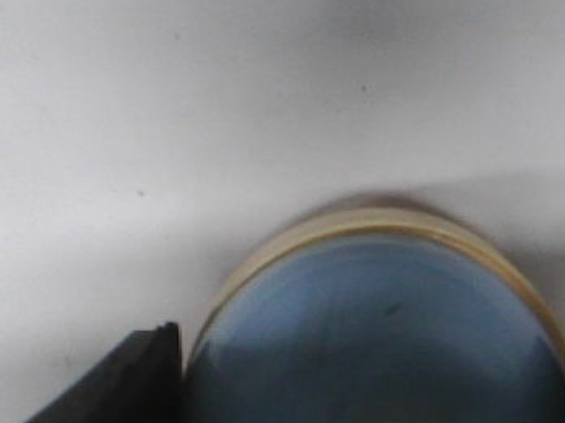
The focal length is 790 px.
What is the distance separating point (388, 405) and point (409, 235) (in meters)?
0.029

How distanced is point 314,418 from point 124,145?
71mm

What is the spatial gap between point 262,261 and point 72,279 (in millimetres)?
45

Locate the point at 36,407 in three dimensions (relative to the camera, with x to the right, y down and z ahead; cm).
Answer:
(-4.6, 3.7, 16.0)

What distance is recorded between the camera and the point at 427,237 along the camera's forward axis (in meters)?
0.126

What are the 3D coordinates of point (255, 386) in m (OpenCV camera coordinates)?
(-0.003, 0.024, 0.109)

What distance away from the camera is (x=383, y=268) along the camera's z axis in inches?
4.37

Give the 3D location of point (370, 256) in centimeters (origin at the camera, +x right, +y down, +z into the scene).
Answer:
(1.3, 0.6, 11.2)

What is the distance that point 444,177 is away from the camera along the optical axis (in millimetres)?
154

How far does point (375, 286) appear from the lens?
0.358 ft

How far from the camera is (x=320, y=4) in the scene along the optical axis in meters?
0.150

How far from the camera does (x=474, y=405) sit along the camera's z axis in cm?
10.4

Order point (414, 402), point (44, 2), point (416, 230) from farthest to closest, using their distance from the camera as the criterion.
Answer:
point (44, 2), point (416, 230), point (414, 402)

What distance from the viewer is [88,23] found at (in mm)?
151

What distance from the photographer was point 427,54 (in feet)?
0.496

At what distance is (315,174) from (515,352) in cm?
5.9

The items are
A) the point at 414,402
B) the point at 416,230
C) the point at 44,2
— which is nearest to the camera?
the point at 414,402

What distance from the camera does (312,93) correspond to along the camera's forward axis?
0.152 metres

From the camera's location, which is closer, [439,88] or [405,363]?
[405,363]

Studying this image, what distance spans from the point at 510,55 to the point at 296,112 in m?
0.043

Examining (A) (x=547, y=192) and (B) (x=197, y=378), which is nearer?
(B) (x=197, y=378)

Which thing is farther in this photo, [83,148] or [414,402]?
[83,148]

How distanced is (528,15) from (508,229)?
42mm
